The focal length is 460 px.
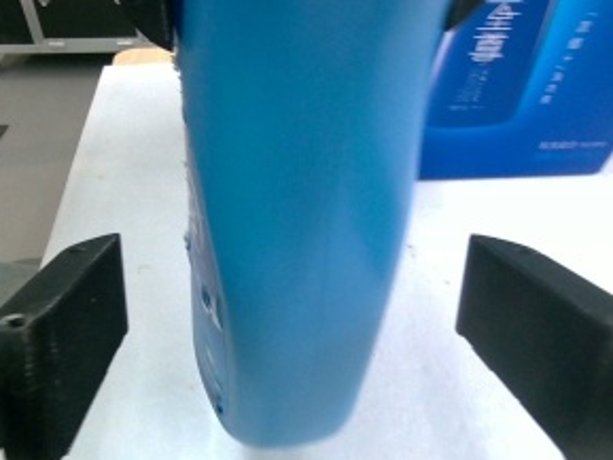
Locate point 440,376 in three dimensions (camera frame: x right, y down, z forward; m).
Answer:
(0.063, 0.070, 0.230)

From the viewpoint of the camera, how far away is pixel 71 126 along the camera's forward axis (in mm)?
1473

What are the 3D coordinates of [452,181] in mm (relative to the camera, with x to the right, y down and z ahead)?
(103, -35, 346)

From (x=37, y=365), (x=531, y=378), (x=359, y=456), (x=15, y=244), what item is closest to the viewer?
(x=37, y=365)

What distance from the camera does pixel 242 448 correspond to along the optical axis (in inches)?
7.63

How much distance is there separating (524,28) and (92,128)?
312mm

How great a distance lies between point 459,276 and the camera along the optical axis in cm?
27.9

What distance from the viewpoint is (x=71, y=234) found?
275 millimetres

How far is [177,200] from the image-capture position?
0.307m

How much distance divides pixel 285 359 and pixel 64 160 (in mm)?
1461

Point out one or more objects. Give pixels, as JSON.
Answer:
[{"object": "bottle", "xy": [300, 193]}]

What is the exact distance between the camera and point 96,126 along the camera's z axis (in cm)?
36.6

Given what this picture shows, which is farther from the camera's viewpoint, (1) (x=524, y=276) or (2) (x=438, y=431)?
(2) (x=438, y=431)

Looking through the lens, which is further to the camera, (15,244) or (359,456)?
(15,244)

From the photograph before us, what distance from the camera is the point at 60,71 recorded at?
1.742 metres

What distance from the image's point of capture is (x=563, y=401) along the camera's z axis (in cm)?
7.8

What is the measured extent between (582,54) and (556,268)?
0.256 m

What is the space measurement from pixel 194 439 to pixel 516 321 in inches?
6.13
